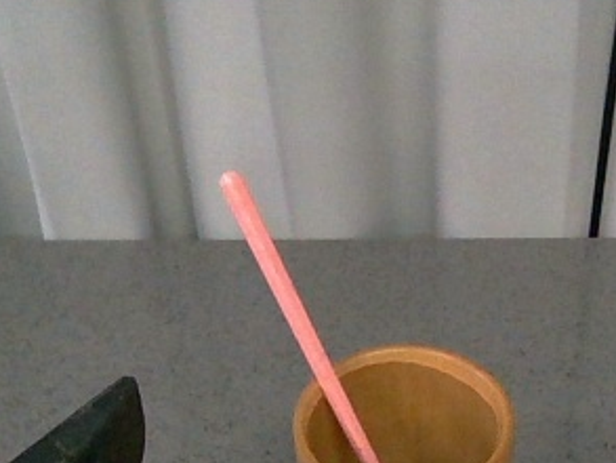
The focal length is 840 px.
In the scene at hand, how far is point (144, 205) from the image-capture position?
2.318ft

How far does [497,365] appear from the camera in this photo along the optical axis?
1.740 feet

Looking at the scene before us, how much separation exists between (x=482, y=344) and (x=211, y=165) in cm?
25.6

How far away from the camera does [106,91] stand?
641 millimetres

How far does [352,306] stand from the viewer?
0.597m

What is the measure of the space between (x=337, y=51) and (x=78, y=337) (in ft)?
0.881

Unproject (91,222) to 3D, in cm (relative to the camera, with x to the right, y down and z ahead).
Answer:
(-17.3, -0.8, 69.9)

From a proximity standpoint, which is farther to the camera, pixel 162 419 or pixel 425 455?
pixel 162 419

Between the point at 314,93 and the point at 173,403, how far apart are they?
24.0cm

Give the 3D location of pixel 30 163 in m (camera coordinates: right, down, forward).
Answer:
(-0.211, -0.053, 0.668)

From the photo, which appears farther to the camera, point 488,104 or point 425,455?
point 488,104

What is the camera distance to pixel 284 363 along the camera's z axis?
0.550m

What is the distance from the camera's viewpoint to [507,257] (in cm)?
63.5

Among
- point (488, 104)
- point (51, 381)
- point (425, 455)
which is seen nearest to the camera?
point (425, 455)

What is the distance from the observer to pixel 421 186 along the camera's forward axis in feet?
2.246

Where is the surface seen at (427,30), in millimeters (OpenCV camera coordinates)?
(88, -147, 602)

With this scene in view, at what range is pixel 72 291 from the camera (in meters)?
0.641

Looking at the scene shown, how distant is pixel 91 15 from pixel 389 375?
1.266 feet

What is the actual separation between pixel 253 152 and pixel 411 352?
32.9cm

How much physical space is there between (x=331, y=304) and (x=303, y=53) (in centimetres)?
17.9

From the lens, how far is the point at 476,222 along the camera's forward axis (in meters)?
0.662

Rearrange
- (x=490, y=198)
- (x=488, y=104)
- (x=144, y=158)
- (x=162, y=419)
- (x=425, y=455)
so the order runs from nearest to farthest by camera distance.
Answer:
1. (x=425, y=455)
2. (x=162, y=419)
3. (x=488, y=104)
4. (x=490, y=198)
5. (x=144, y=158)
